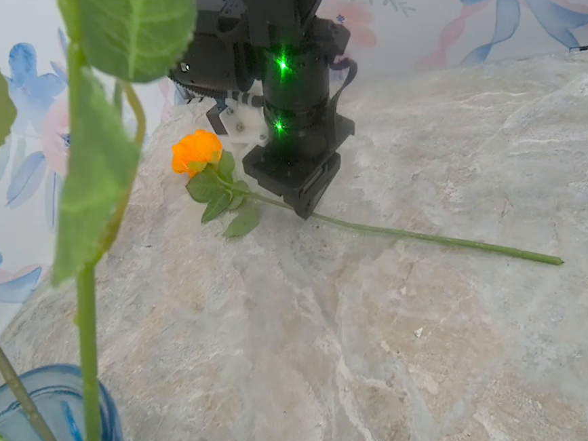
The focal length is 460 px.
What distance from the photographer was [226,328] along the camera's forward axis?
1.505 feet

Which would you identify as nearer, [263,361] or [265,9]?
[265,9]

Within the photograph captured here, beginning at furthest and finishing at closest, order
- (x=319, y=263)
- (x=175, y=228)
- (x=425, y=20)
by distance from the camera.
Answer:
(x=425, y=20)
(x=175, y=228)
(x=319, y=263)

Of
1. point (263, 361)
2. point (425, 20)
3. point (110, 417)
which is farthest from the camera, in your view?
point (425, 20)

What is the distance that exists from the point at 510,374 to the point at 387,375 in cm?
9.0

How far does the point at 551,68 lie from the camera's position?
538mm

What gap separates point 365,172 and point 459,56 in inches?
10.76

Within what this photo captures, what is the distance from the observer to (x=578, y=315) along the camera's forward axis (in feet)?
1.142

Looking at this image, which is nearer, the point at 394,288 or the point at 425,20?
the point at 394,288

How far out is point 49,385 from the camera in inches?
7.32

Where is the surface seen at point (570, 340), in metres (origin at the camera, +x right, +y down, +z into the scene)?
(0.203, 0.083, 0.338)

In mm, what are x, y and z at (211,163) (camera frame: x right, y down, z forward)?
(-115, -72, 626)

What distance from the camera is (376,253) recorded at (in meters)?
0.454

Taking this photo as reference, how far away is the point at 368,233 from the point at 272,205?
13.5 cm

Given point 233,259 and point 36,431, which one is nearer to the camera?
point 36,431

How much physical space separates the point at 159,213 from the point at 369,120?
1.012 feet

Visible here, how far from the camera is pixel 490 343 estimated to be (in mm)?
357

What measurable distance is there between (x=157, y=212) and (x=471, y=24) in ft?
1.640

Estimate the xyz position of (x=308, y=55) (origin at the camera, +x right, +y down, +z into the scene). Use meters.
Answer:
(0.011, -0.115, 0.345)

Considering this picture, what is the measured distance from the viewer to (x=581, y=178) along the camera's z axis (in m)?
0.428

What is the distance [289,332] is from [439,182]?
215 mm

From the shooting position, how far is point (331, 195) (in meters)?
0.532

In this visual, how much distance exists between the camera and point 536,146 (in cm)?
47.1
